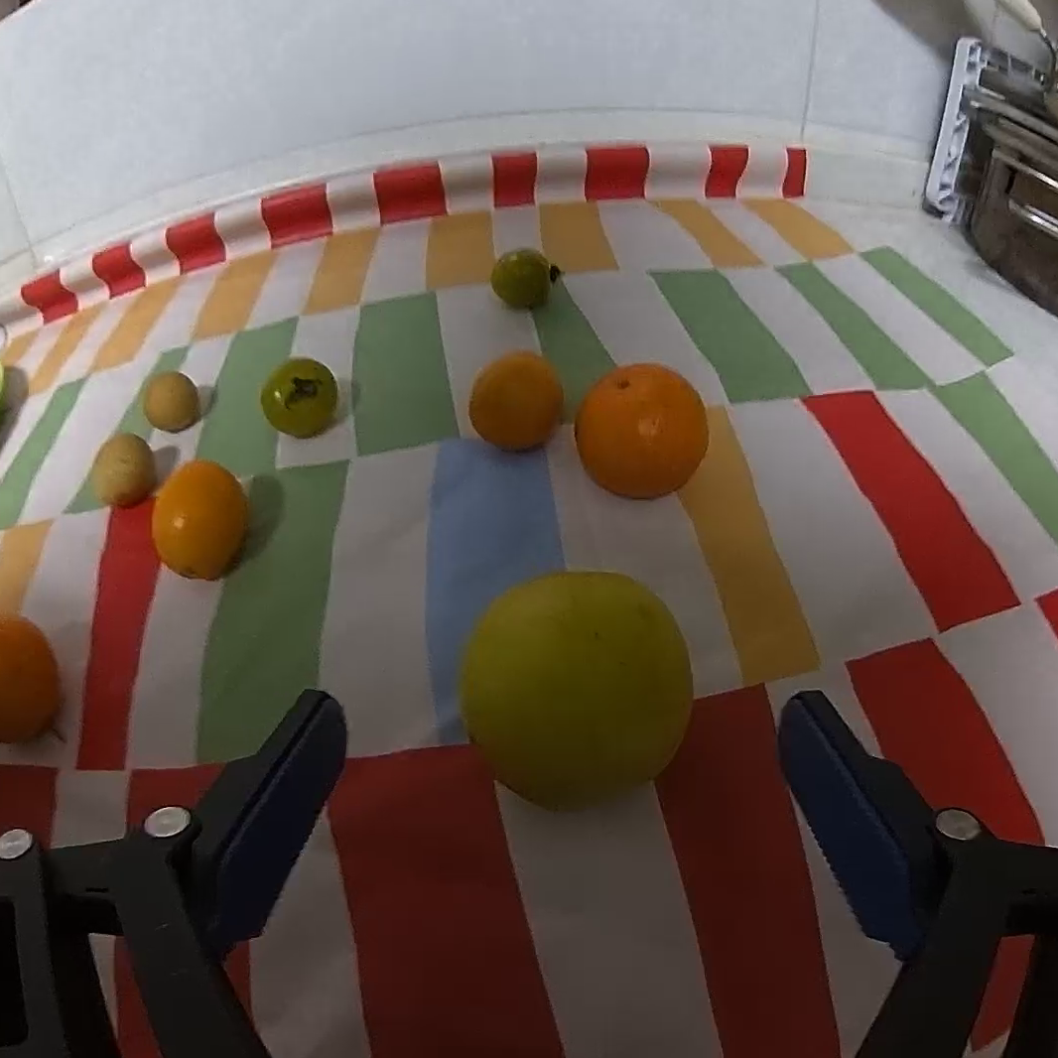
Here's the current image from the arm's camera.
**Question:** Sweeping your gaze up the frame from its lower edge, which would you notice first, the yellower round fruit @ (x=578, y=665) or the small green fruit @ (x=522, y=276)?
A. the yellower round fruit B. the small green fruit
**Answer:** A

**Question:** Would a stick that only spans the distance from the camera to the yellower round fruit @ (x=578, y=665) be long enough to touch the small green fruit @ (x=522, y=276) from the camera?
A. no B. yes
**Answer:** A

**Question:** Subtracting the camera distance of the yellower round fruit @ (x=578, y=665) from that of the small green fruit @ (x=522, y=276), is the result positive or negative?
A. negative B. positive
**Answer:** B

